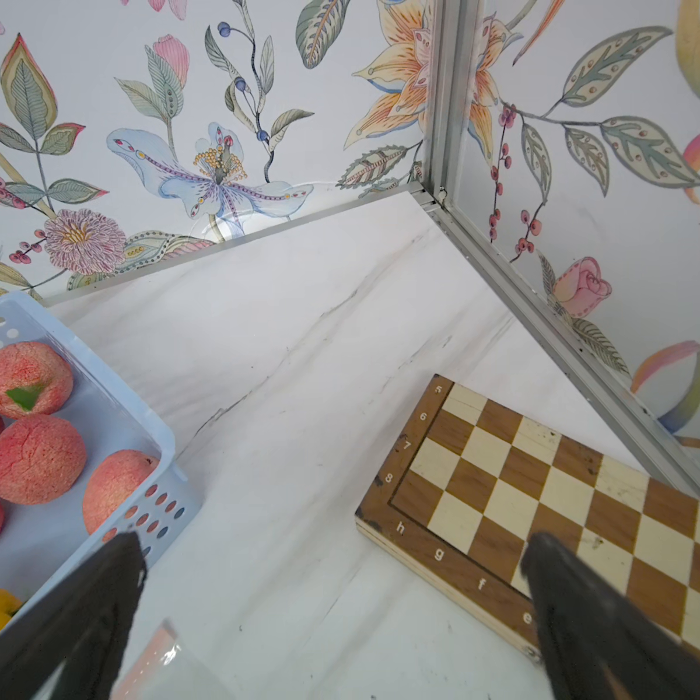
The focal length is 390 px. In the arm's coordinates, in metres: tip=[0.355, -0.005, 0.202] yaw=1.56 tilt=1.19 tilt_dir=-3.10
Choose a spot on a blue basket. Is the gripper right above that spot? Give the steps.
Blue basket: at (44, 543)
Spot straight below the gripper: (370, 649)
Error right in the picture ≈ -0.233 m
Error up in the picture ≈ 0.055 m
Picture right, in the arm's axes = (cos(yaw), sin(yaw)) = (cos(1.56), sin(1.56)) = (0.011, 1.000)
Picture up, in the arm's axes = (-sin(yaw), cos(yaw)) = (-1.000, 0.011)
Move = error right * picture right + error up * picture up = -0.233 * (0.011, 1.000) + 0.055 * (-1.000, 0.011) = (-0.058, -0.232) m
New position = tip + move = (0.355, -0.005) + (-0.058, -0.232) = (0.297, -0.237) m
Length of the move = sqrt((-0.058)^2 + (-0.232)^2) = 0.239 m
Lined up (within 0.02 m)? 0.239 >= 0.02, so no
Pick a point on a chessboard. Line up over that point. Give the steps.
Chessboard: at (479, 479)
Spot straight below the gripper: (370, 649)
Error right in the picture ≈ 0.078 m
Error up in the picture ≈ 0.081 m
Picture right, in the arm's axes = (cos(yaw), sin(yaw)) = (cos(1.56), sin(1.56)) = (0.011, 1.000)
Picture up, in the arm's axes = (-sin(yaw), cos(yaw)) = (-1.000, 0.011)
Move = error right * picture right + error up * picture up = 0.078 * (0.011, 1.000) + 0.081 * (-1.000, 0.011) = (-0.080, 0.079) m
New position = tip + move = (0.355, -0.005) + (-0.080, 0.079) = (0.275, 0.074) m
Length of the move = sqrt((-0.080)^2 + 0.079^2) = 0.112 m
Lined up before moving (within 0.02 m)? 0.112 >= 0.02, so no
